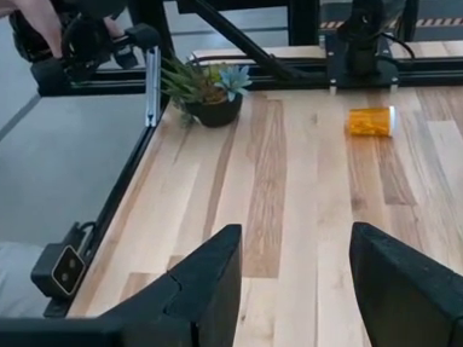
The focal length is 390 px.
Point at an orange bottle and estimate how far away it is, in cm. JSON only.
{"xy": [371, 121], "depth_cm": 59.8}
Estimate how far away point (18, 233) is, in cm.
162.7
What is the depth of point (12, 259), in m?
0.736
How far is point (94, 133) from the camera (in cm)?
211.6
